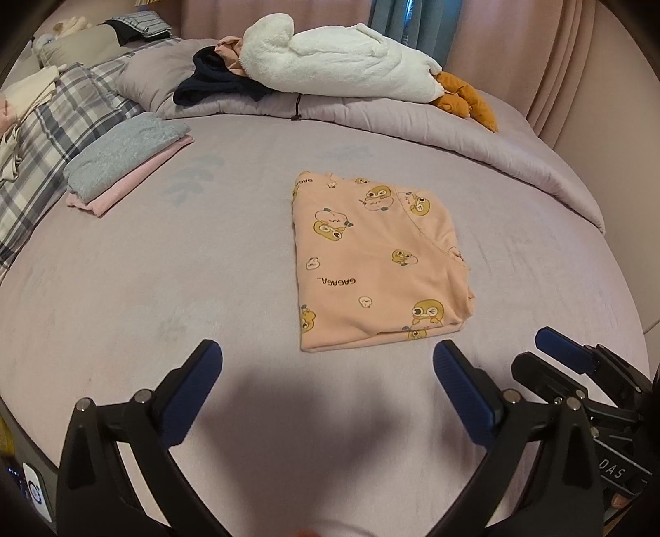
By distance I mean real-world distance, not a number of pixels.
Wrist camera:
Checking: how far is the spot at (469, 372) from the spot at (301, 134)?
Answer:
About 20.5 inches
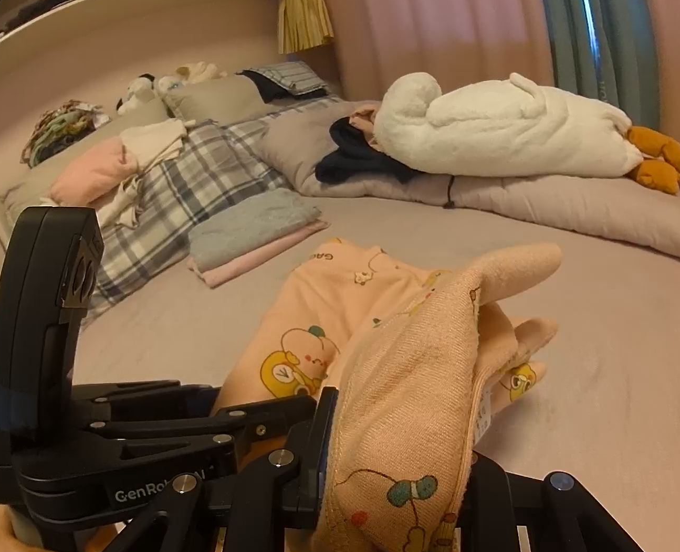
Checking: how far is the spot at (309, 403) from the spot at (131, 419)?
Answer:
About 3.8 inches
